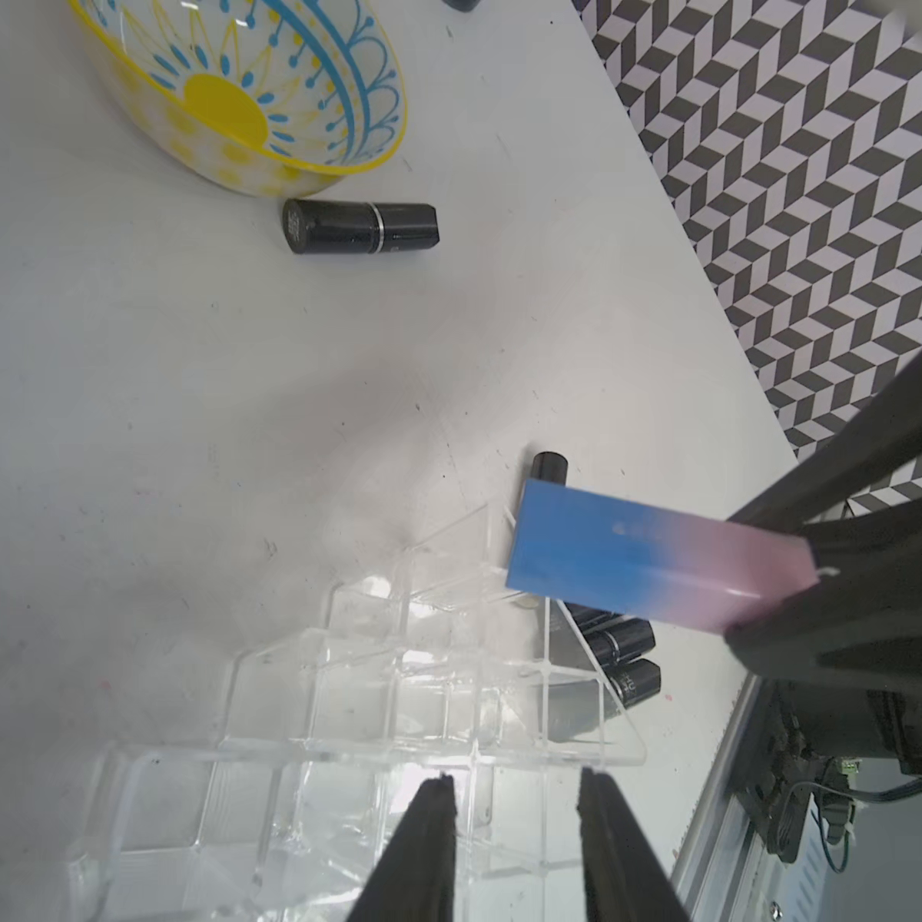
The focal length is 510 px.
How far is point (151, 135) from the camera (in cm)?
18.5
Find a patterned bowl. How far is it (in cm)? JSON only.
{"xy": [260, 87], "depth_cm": 22.6}
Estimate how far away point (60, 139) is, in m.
0.183
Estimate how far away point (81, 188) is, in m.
0.184
